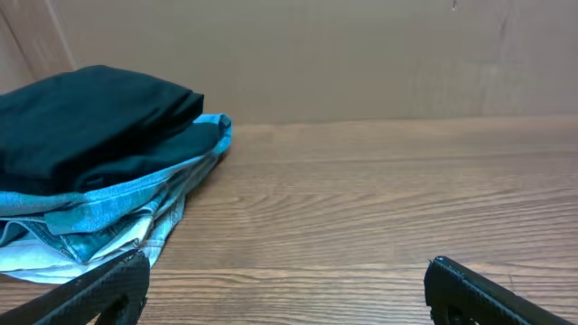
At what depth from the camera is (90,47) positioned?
0.547m

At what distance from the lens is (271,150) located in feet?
1.711

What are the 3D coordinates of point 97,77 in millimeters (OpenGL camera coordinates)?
(-229, 103, -346)

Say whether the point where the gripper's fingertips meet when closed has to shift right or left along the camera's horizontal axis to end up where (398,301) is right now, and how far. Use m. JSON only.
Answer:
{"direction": "right", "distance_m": 0.099}

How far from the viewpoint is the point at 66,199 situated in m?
0.265

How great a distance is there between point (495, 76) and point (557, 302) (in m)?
0.466

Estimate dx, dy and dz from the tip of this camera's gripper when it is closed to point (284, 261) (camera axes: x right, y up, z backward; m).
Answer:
(-0.006, -0.069, -0.213)

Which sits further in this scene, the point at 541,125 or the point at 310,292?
the point at 541,125

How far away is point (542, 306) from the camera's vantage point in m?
0.252

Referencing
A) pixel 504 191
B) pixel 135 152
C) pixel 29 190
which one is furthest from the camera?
pixel 504 191

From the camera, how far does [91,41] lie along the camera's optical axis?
54.2 cm

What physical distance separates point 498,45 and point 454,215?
0.393 metres

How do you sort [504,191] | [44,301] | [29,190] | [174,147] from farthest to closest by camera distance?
[504,191] > [174,147] > [29,190] > [44,301]

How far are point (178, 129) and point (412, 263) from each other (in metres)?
0.309

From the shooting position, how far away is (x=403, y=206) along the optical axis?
1.229ft

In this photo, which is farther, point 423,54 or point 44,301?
point 423,54

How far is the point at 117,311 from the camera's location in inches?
3.22

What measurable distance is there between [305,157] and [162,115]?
23.9 centimetres

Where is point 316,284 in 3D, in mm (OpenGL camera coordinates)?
(25, -117, -283)

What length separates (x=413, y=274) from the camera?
0.939 feet

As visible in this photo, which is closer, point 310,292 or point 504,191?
point 310,292

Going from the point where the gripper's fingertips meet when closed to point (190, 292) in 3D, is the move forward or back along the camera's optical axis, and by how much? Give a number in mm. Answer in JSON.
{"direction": "forward", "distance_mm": 187}

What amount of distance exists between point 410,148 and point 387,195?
0.147 m

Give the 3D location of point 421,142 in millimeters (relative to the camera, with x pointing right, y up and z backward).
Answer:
(233, 38, -519)

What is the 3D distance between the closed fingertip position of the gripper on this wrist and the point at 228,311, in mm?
202

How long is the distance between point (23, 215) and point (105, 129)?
11.2 centimetres

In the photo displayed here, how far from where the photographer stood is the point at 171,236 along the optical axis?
34.9cm
